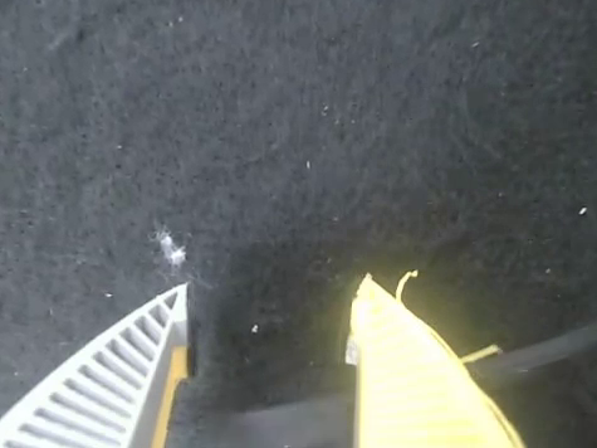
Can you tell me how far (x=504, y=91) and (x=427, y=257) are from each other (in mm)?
42

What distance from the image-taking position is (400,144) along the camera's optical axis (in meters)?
0.136

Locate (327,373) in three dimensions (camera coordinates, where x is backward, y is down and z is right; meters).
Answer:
(-0.138, 0.036, 0.007)

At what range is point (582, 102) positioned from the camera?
0.139 meters

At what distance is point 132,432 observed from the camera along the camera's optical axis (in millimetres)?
84

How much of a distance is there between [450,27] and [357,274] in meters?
0.061

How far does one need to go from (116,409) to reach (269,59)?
0.271 ft

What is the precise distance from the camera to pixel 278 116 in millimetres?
133

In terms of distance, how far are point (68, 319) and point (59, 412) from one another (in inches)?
1.95

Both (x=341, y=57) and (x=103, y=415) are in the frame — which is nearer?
(x=103, y=415)

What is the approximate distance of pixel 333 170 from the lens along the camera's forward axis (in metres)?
0.135

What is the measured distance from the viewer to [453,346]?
0.141 meters

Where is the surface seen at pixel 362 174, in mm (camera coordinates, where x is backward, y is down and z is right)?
(-135, -12, 15)

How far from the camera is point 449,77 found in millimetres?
135

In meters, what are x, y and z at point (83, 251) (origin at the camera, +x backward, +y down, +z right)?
(-0.132, 0.006, -0.051)

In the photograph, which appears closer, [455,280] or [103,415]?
[103,415]

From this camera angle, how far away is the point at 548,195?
0.140 meters

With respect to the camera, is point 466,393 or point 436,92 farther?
point 436,92

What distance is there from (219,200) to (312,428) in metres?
0.059

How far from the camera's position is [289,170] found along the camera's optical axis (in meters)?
0.134

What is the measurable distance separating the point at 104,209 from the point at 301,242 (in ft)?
0.154
